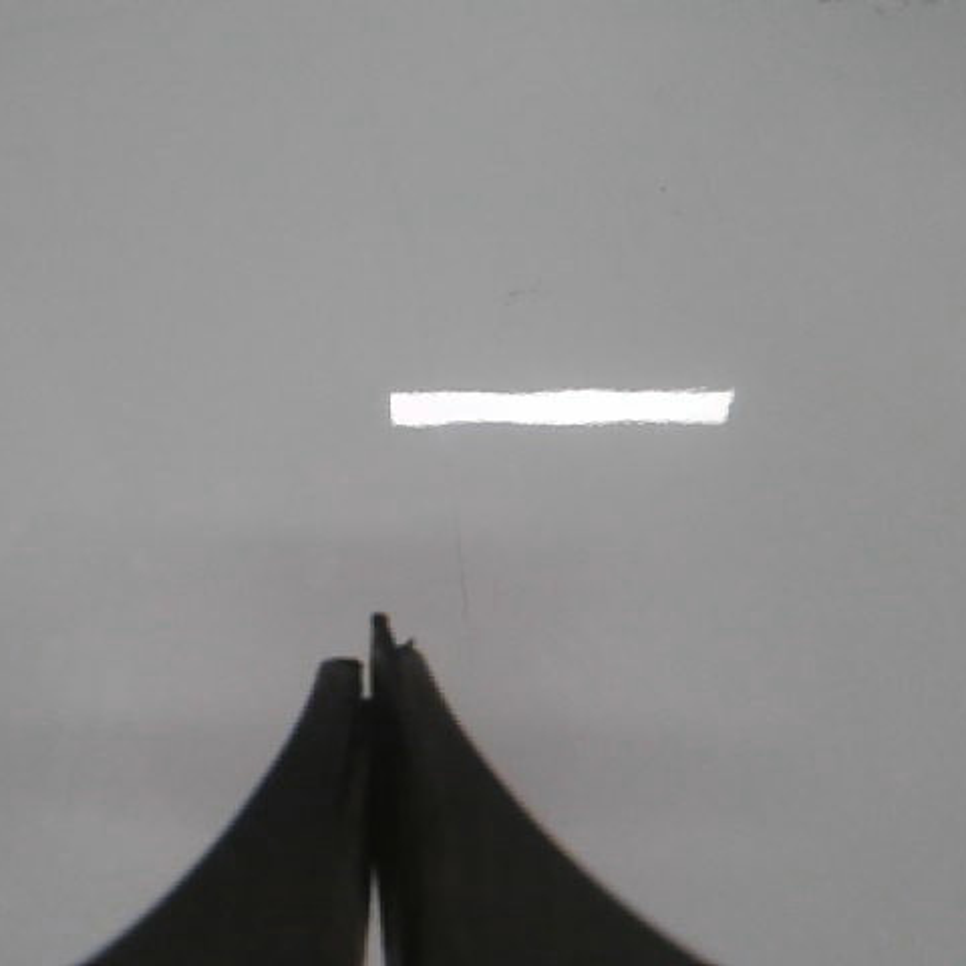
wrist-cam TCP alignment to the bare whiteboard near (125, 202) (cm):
left by 8.2; up by 3.5
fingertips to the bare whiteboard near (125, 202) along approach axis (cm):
24.0
